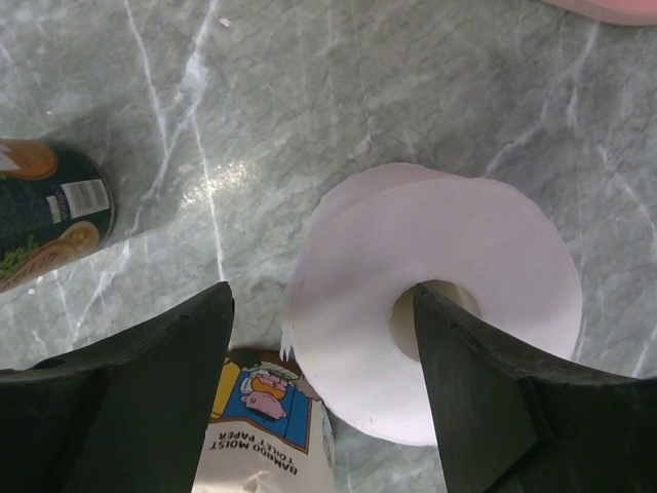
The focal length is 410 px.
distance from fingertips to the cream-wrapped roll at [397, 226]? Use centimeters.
4 centimeters

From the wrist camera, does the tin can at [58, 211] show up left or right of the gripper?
left

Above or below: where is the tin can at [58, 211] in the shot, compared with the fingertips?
above

